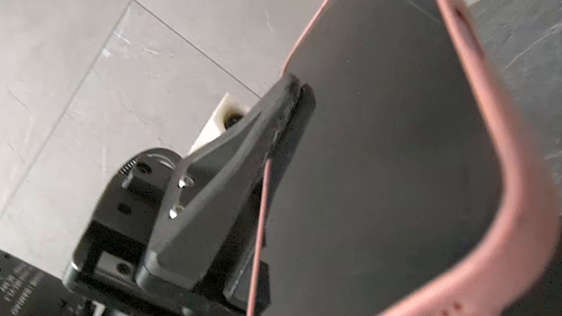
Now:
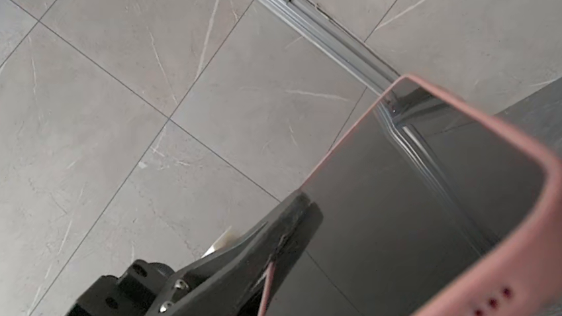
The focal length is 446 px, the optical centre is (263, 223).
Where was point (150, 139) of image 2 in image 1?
[113, 23]
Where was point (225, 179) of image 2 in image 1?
[198, 70]
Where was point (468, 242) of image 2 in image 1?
moved
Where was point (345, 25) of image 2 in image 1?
out of view
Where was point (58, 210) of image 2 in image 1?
[16, 104]
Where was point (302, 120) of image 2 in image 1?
[278, 4]
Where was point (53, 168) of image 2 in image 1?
[5, 56]
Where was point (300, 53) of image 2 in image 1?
out of view
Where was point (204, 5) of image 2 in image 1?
out of view
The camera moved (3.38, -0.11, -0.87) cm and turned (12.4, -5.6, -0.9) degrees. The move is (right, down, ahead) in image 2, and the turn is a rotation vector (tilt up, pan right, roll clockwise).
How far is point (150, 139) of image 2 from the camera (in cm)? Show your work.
Match in image 1: (113, 23)
Lens distortion: small, but non-square pixels can throw off triangulation
Depth by eye ≈ 72.8 cm
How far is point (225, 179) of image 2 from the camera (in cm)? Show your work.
Match in image 1: (198, 70)
Lens distortion: small, but non-square pixels can throw off triangulation
Depth by eye ≈ 74.3 cm
